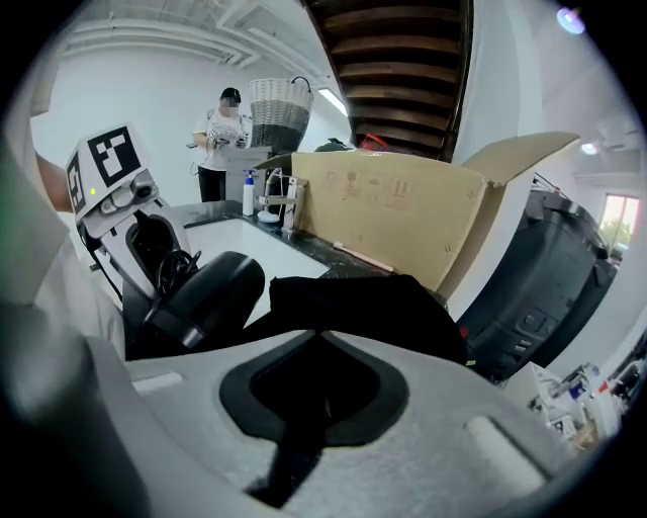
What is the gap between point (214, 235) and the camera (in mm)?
409

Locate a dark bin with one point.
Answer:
(550, 272)

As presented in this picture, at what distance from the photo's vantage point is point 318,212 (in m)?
0.453

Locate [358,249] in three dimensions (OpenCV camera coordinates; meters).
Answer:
(0.106, -0.018, 0.422)

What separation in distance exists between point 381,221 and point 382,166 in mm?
124

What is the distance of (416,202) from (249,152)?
89.1cm

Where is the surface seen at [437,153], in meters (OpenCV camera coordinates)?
(1.429, -1.260, 1.399)

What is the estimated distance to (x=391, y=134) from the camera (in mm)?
1509

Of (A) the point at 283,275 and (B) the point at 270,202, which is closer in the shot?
(A) the point at 283,275

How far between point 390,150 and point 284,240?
2.198m

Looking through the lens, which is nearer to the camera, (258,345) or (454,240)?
(258,345)

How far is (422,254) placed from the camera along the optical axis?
1.055ft

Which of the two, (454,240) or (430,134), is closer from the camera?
(454,240)

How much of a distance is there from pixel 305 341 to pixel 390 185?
0.336 meters

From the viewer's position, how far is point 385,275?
0.366m

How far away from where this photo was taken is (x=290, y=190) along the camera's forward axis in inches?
16.86

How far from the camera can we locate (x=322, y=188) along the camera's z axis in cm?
41.1

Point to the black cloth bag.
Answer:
(368, 304)

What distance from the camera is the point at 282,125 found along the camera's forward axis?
677 mm
